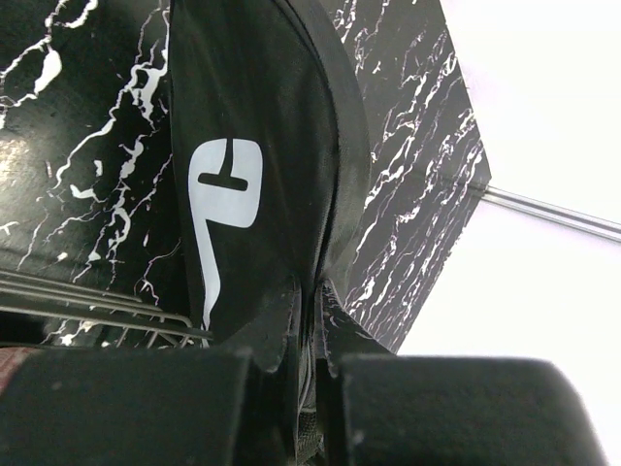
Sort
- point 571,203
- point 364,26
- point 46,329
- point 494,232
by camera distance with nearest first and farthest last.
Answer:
point 46,329, point 364,26, point 571,203, point 494,232

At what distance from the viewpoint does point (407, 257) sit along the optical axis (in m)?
0.67

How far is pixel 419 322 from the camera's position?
838 millimetres

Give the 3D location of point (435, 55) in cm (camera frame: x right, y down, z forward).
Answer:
(16.5, -24.2, 50.2)

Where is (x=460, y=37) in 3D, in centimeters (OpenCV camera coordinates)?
(20.1, -27.0, 50.8)

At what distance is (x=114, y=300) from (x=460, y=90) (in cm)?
55.6

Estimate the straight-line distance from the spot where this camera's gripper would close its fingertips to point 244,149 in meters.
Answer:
0.07

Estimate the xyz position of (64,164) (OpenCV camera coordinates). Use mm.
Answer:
(-162, -47, 245)

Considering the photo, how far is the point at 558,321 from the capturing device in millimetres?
738

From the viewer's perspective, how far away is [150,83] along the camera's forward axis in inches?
10.43

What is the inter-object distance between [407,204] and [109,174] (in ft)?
1.45

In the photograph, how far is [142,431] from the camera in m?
0.03

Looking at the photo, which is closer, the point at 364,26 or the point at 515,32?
the point at 364,26

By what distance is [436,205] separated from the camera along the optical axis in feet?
2.22

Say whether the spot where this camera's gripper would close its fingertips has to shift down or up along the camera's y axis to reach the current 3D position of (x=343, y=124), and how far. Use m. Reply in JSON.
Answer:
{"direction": "up", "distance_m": 0.057}

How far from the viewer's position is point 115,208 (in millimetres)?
279

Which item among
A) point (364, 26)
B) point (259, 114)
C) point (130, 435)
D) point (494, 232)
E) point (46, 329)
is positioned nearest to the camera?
point (130, 435)

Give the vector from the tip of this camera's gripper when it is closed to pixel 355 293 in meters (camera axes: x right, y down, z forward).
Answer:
(0.069, 0.069, 0.434)

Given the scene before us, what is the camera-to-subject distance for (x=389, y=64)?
17.40 inches

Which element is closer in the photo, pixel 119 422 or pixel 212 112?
pixel 119 422

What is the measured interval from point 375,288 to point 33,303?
0.48 metres

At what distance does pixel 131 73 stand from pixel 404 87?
1.110 feet

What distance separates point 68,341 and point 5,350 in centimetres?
5.3

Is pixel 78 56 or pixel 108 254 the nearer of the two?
pixel 78 56

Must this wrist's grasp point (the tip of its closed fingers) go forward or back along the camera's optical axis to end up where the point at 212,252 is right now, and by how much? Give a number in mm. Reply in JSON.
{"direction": "forward", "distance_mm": 50}

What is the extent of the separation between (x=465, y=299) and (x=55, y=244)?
2.603 ft

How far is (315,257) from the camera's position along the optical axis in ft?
0.44
